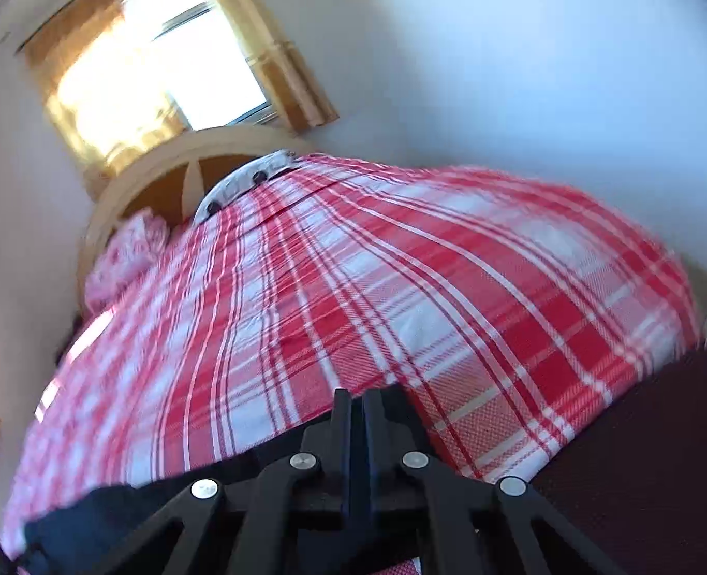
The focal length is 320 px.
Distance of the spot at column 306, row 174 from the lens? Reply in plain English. Along the camera's viewing axis, the spot at column 306, row 174 is 121 centimetres out.
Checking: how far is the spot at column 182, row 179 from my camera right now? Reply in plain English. The depth of the spot at column 182, row 179 is 164 centimetres.
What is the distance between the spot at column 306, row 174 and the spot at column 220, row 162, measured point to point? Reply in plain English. A straight line from the spot at column 306, row 174 to the spot at column 220, row 162 would be 82 centimetres long.
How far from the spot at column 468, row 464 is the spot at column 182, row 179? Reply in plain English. A string stretched from the spot at column 182, row 179 to the spot at column 468, row 464 would measure 198 centimetres.
